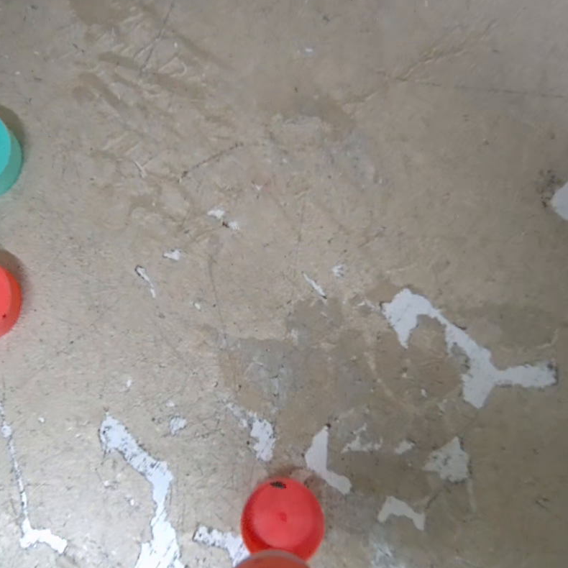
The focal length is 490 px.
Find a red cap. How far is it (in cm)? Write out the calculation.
Pixel: (281, 517)
Edges: (243, 511), (324, 523)
Size in pixels = √((324 - 243)² + (523 - 511)²) = 82 px
Physical size ≈ 2.6 cm
Depth = focal length × physical size / size in pixels = 490 × 2.6 / 82 = 15.5 cm
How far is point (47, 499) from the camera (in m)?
0.162
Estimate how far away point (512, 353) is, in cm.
16.6
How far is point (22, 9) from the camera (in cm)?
17.1
